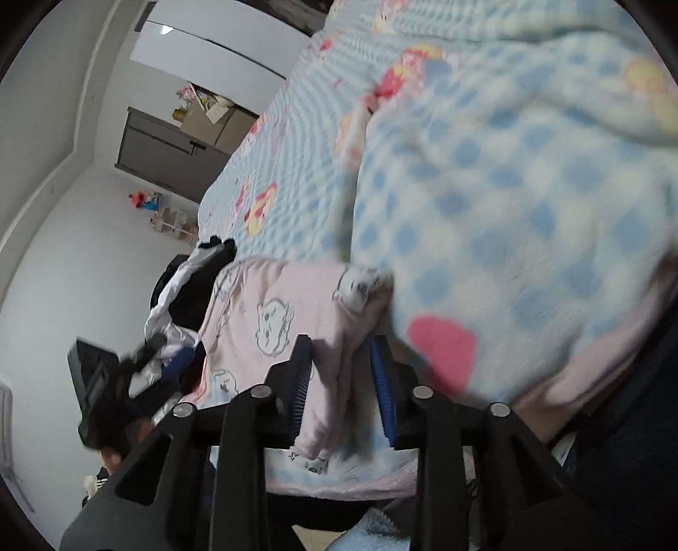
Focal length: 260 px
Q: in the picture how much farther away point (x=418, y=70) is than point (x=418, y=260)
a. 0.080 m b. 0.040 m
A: a
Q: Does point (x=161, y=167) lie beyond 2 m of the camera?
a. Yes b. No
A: a
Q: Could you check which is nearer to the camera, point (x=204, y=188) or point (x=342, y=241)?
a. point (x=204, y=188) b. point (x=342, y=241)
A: b
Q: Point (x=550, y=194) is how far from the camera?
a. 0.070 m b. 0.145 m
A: a
